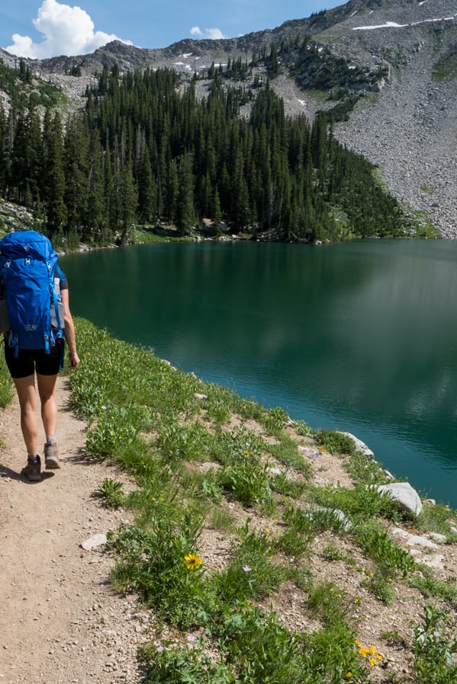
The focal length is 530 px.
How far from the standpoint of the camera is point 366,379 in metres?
30.6

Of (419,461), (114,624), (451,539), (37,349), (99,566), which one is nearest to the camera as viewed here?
(114,624)

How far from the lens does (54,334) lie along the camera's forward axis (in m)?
6.67

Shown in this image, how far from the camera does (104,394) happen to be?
11.0 m

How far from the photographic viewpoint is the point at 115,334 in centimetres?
3429

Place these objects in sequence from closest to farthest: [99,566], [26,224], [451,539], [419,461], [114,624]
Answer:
1. [114,624]
2. [99,566]
3. [451,539]
4. [419,461]
5. [26,224]

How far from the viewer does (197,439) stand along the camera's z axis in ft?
33.4

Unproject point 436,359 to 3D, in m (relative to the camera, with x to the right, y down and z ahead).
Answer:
(13.39, 1.37, 36.09)

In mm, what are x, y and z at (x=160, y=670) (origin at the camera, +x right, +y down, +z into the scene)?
(-568, 2761, 4112)

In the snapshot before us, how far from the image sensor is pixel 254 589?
19.2 feet

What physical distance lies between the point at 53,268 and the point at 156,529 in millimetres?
3587

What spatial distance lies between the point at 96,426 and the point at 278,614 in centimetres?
447

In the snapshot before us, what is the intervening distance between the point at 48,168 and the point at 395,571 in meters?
81.4

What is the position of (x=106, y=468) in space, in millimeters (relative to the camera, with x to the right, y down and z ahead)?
(-1918, 1994, 7910)

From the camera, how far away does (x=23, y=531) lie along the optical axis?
5.83 metres

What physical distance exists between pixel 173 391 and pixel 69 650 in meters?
9.77

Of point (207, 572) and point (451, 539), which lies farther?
point (451, 539)

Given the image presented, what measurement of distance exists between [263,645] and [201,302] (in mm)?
44755

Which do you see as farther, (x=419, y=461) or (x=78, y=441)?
(x=419, y=461)

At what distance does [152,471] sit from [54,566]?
2705mm

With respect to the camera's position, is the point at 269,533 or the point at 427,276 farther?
the point at 427,276

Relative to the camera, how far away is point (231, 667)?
4.42 m

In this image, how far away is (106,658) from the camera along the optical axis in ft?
14.0
